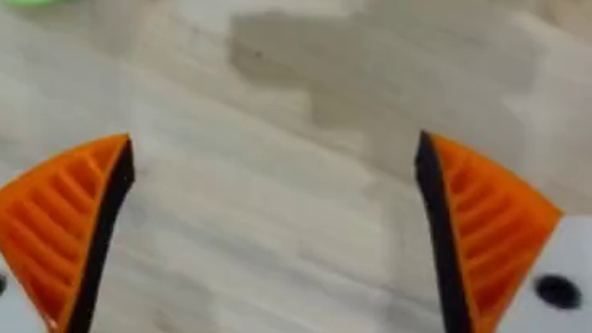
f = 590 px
From the camera, how far is the surface at (458, 2)?
Looks like 15 in.

For this image, is the surface at (2, 31) less than 8 in away from the camera? True or false?
false

Could you estimate how far the surface at (568, 207) is from the camera?
About 17 in.

Depth comparison between the surface at (138, 257) and the surface at (531, 15): which is farther?
The surface at (138, 257), it's more distant.

Report the depth value at the surface at (411, 220).
About 17 in.

